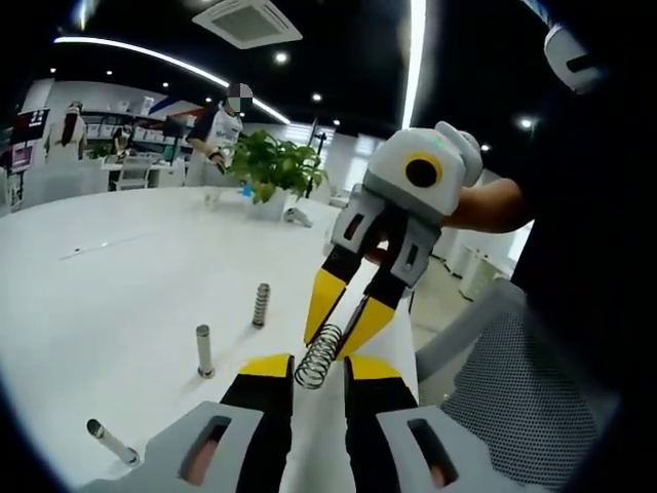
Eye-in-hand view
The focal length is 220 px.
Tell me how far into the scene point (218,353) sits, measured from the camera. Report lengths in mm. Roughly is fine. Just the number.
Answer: 185
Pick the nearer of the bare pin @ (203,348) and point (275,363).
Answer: point (275,363)
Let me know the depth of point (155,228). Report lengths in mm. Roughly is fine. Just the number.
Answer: 412
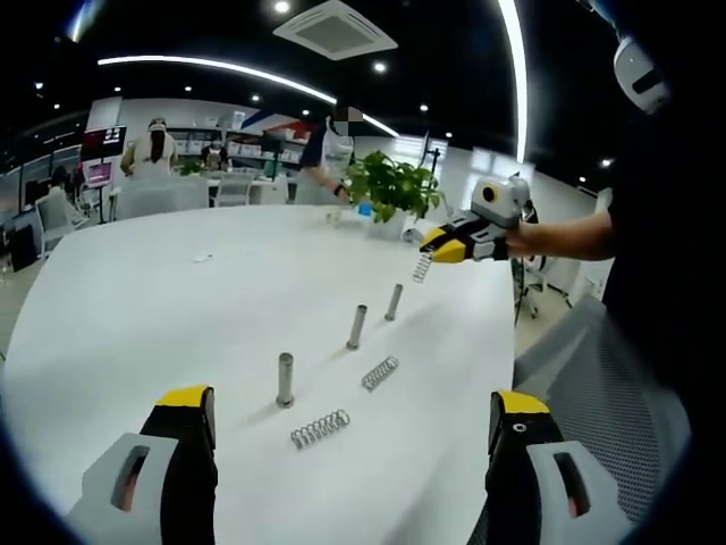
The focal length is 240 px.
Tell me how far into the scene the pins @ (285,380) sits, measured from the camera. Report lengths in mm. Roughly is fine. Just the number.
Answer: 177
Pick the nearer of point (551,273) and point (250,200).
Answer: point (250,200)
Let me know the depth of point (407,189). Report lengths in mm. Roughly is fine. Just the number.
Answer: 799
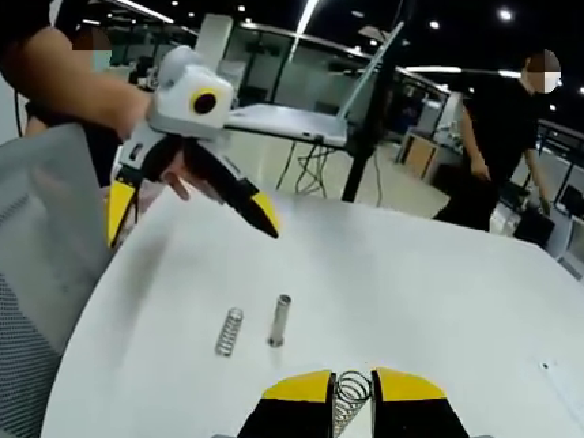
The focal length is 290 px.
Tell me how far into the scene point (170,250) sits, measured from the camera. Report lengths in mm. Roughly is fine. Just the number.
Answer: 356
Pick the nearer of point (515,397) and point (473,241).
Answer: point (515,397)
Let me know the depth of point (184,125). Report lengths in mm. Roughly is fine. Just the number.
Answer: 251
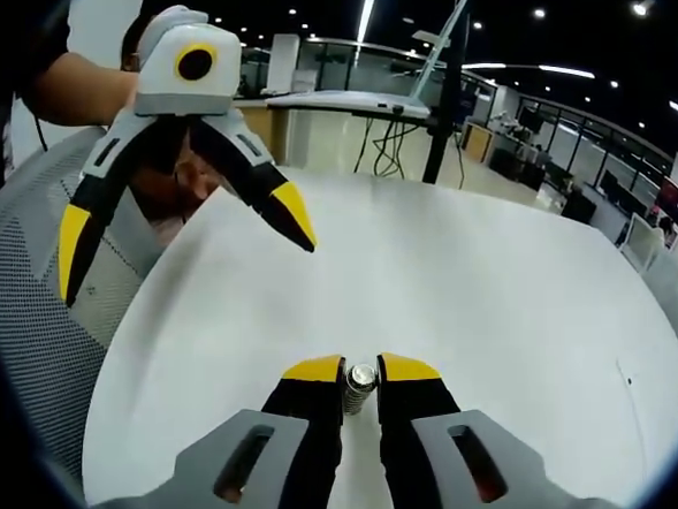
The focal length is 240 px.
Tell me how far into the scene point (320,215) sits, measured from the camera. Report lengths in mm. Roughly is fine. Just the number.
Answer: 316
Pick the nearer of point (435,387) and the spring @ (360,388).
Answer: point (435,387)
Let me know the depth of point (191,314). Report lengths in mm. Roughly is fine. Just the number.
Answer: 175
